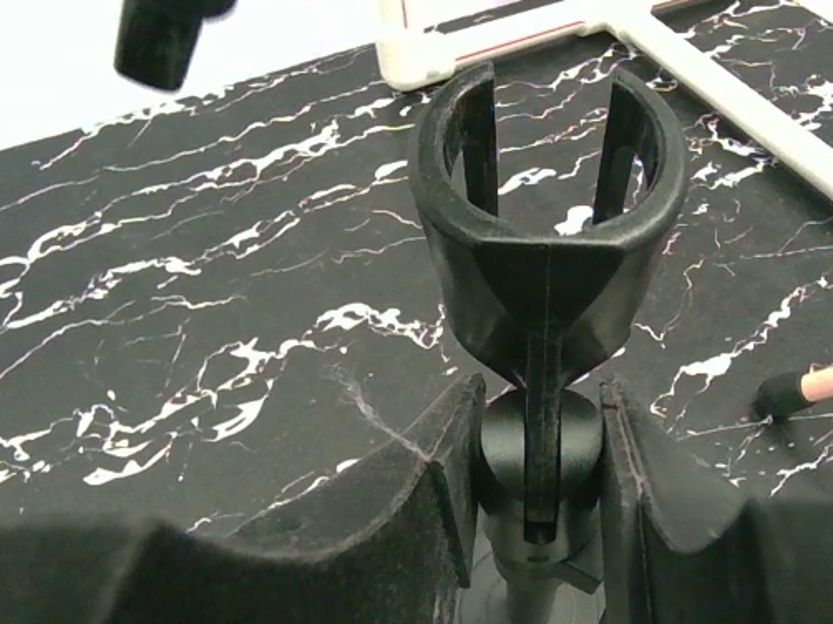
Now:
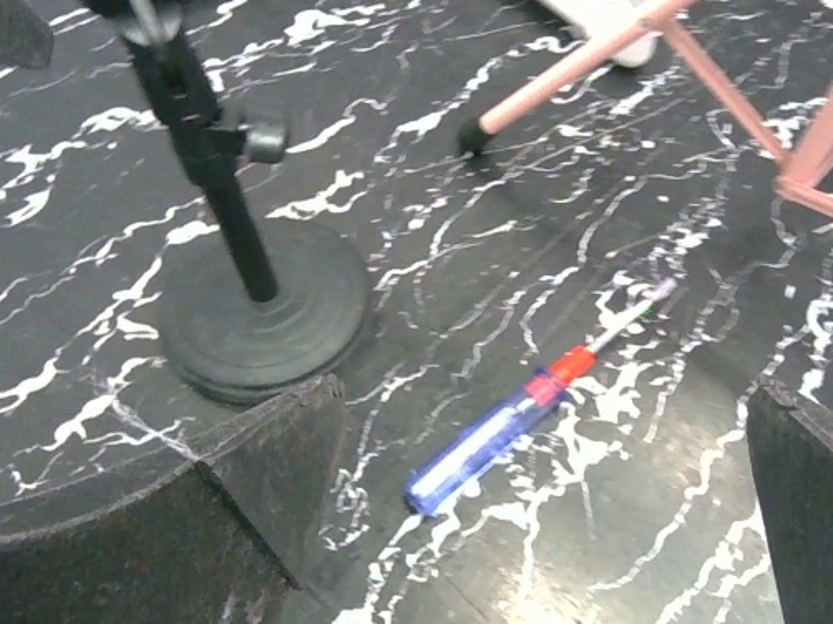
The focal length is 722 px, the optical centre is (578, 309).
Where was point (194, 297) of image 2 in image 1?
hidden
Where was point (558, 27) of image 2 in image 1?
out of view
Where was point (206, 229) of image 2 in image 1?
hidden
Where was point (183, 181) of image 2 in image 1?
[415, 409]
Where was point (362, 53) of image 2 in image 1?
hidden
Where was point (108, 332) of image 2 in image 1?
hidden
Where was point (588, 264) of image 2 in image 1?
out of view
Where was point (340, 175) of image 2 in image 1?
hidden
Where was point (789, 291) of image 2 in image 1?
out of view
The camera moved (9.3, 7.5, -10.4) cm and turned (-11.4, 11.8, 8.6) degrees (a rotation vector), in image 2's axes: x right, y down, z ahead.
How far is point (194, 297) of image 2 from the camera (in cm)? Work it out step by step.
Same point in image 1: hidden, so can't triangulate
Depth by eye: about 39.2 cm
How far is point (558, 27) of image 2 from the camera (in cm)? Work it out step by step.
Same point in image 1: out of view, so can't triangulate
Depth by eye: about 55.6 cm
